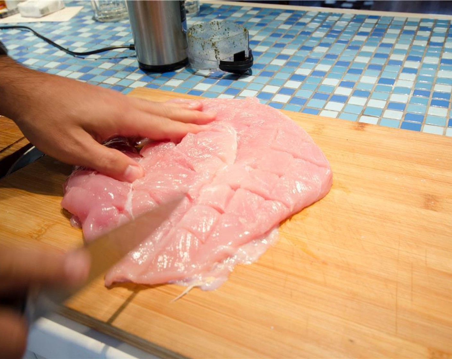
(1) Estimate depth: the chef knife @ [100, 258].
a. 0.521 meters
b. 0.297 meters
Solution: a. 0.521 meters
